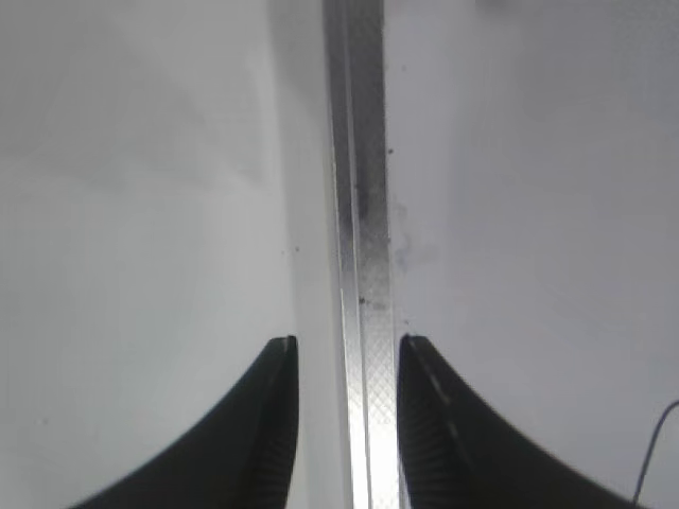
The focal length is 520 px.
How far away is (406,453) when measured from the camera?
0.108m

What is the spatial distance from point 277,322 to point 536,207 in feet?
0.304

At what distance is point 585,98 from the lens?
160 mm

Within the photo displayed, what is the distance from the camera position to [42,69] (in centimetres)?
15.5

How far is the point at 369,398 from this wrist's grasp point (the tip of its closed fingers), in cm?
6.6

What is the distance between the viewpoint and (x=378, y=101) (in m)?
0.160

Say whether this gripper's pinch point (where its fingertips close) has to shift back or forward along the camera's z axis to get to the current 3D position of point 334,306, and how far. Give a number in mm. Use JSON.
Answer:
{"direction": "forward", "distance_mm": 55}

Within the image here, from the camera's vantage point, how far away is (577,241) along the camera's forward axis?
0.170m

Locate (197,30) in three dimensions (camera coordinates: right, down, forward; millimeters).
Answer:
(-42, -61, 154)

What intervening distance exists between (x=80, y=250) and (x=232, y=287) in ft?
0.162

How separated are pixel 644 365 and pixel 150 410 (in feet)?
0.560

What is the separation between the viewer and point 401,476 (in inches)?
7.40

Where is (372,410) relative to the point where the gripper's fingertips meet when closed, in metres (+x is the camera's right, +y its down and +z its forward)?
(0.009, 0.026, 0.064)

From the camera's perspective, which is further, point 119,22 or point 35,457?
point 35,457

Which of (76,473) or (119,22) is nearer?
(119,22)

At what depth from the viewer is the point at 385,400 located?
0.599ft

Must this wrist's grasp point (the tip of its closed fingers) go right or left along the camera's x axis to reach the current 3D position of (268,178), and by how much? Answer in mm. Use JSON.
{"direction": "left", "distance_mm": 25}

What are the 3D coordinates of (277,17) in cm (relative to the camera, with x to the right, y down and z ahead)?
(-1.8, -6.4, 15.4)

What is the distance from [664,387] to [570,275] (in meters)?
0.054

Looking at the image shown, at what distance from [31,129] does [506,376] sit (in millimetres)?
172

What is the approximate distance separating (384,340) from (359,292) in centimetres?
2.0

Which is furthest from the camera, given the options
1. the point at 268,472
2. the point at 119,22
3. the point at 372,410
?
the point at 372,410

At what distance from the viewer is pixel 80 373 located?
17.8 centimetres

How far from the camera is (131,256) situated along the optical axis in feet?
0.556

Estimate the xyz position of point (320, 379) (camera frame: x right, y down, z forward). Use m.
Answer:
(-0.006, 0.049, 0.181)

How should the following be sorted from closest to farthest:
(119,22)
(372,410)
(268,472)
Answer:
(268,472), (119,22), (372,410)

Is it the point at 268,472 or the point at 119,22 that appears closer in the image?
the point at 268,472
